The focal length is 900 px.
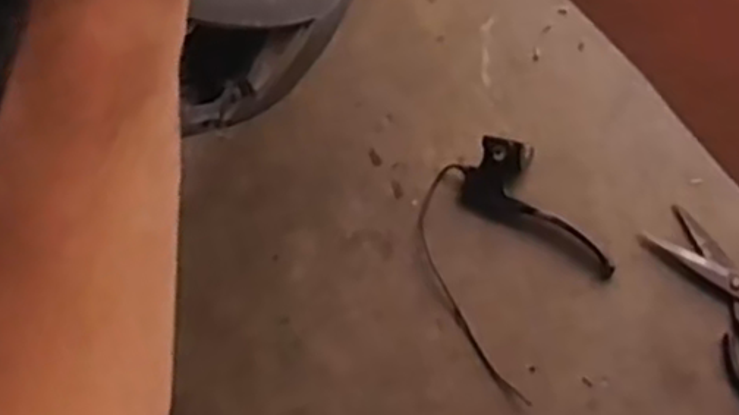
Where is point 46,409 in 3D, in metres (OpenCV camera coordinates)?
(-0.097, 0.061, 0.276)

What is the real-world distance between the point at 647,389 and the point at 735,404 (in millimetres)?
81

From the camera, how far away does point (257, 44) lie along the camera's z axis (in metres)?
0.617

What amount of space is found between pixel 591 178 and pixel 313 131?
293 millimetres

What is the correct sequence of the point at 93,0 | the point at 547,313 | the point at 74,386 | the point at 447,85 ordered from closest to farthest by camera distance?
the point at 93,0 → the point at 74,386 → the point at 547,313 → the point at 447,85

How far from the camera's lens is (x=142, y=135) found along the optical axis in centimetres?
27.5

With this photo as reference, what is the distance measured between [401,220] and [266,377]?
0.204 m

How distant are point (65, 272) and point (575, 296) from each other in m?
0.655

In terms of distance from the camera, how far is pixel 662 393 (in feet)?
2.704

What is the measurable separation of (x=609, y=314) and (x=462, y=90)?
0.914 feet

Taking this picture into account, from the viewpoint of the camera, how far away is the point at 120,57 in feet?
0.855

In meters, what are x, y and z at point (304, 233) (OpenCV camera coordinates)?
(-0.065, 0.027, 0.922)

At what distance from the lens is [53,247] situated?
0.882ft

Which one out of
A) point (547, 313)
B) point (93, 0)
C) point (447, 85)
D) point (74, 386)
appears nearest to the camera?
point (93, 0)

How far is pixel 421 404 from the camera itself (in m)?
0.845

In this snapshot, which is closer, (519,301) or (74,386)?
(74,386)

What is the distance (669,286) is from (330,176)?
0.358 meters

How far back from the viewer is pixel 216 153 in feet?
3.141

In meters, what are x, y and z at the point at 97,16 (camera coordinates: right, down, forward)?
(-0.073, -0.051, 0.254)

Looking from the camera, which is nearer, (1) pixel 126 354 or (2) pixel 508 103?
(1) pixel 126 354

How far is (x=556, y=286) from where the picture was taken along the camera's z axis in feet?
2.825

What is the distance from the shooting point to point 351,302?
0.892 m
